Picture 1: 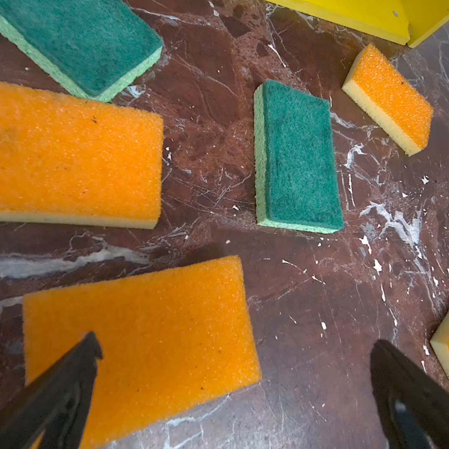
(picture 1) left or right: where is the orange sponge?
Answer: Left.
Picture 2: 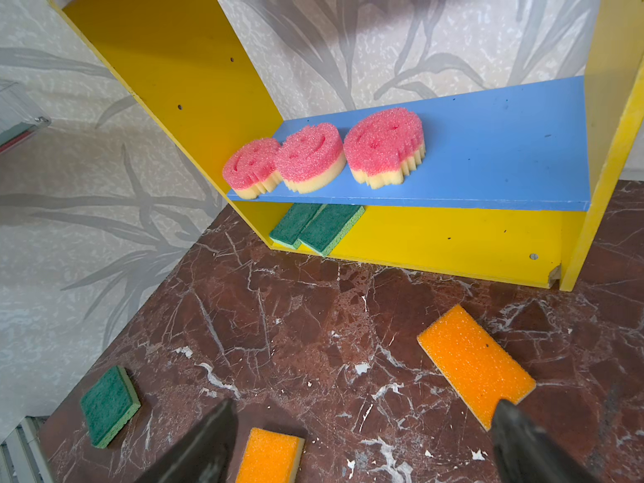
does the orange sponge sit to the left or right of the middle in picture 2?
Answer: Right.
